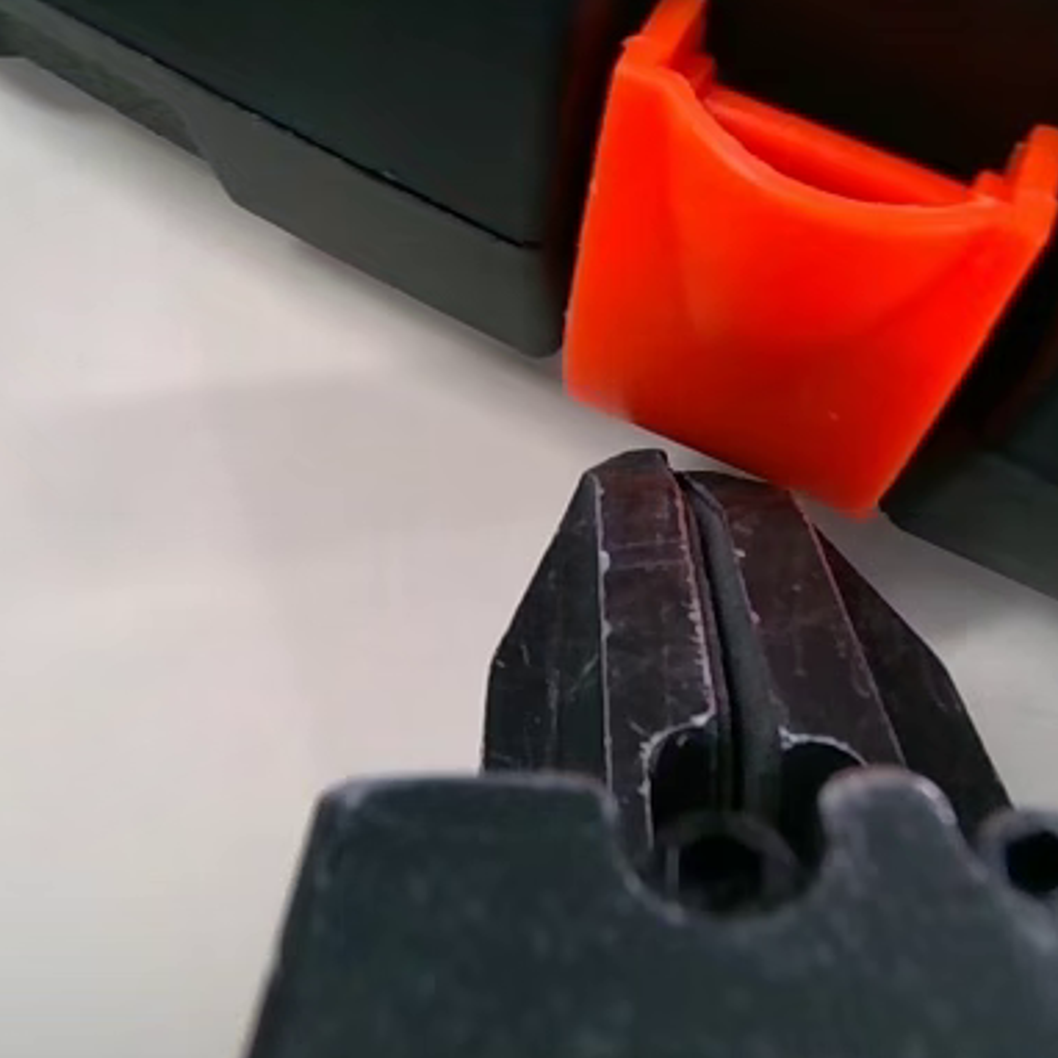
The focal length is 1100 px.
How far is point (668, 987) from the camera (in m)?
0.046
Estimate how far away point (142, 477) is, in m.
0.114
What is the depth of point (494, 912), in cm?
4.9
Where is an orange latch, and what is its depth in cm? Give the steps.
Location: (793, 289)
Edges: (590, 181), (991, 335)
Span in the image = sqrt((991 - 590)^2 + (335 - 181)^2) = 430 px
True span ≈ 2.7 cm
Depth = focal length * true span / span in the image = 1100 * 2.7 / 430 = 6.9 cm
